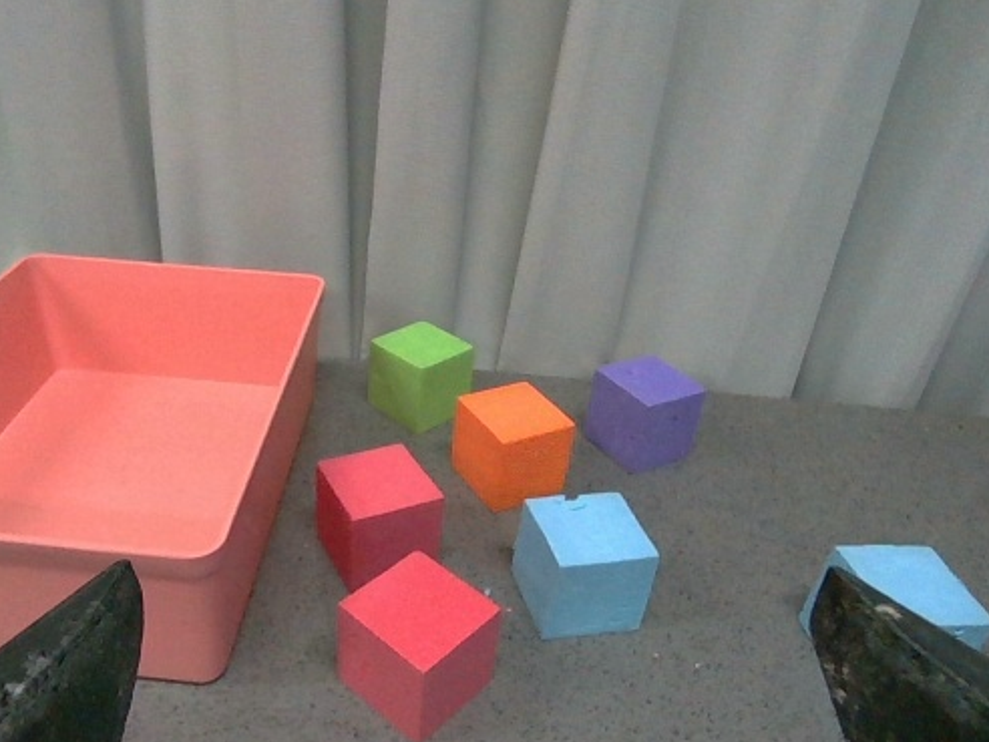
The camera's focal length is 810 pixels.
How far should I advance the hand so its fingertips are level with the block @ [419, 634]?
8.4 inches
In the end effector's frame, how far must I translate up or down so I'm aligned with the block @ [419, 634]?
down 8.1 inches
